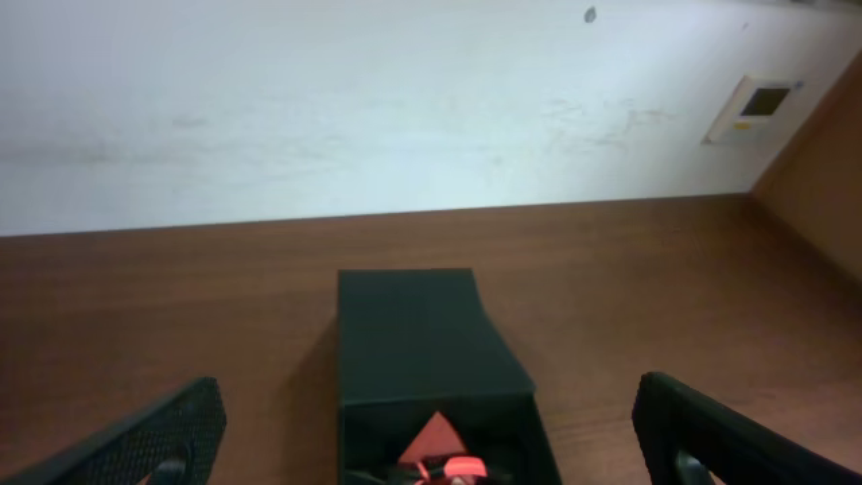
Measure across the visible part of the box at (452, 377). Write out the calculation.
Actual size ≈ 19.8 cm
Opposite edges: (340, 377), (528, 377)
Size in the image = 528 - 340 = 188 px
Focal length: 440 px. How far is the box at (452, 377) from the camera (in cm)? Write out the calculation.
Depth = focal length · actual size / size in the image = 440 · 19.8 / 188 = 46.3 cm
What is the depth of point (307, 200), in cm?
69.1
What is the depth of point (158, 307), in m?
0.550
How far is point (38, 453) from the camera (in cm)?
41.7
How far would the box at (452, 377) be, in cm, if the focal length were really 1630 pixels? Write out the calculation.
Depth = focal length · actual size / size in the image = 1630 · 19.8 / 188 = 171.7 cm
